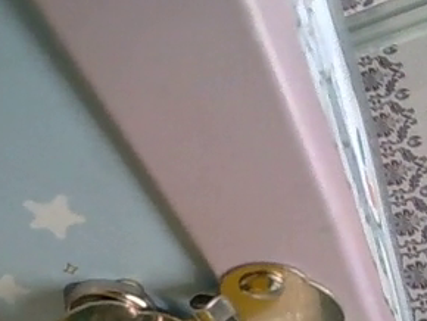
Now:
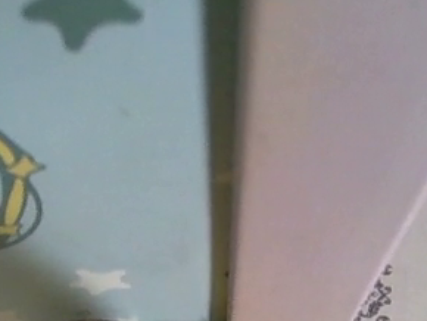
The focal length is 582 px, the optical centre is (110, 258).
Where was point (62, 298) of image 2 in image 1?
moved
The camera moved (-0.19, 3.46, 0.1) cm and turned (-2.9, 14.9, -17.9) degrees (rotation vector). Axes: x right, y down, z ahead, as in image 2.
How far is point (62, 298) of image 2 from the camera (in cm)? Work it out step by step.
In image 1: it moved, so can't triangulate
Estimated depth ≈ 7.9 cm
